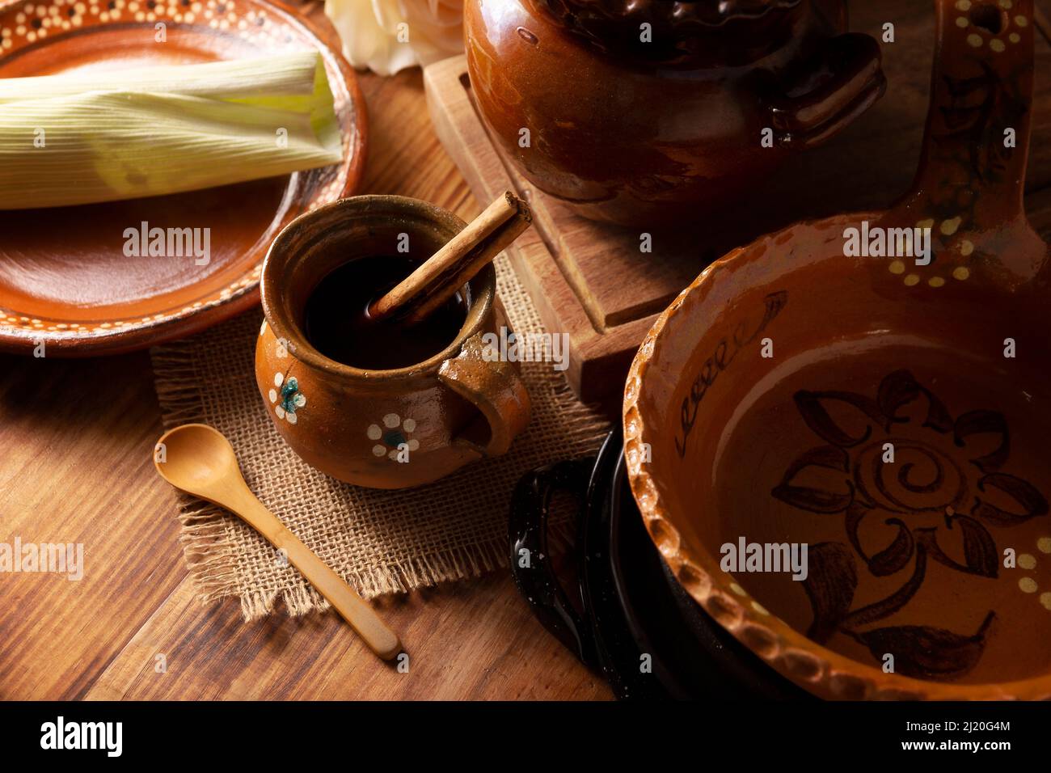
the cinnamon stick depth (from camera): 50.2 centimetres
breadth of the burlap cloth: 16.1 centimetres
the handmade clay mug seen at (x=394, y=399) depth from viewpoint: 50.1 centimetres
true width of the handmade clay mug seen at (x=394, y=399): 9.1 centimetres
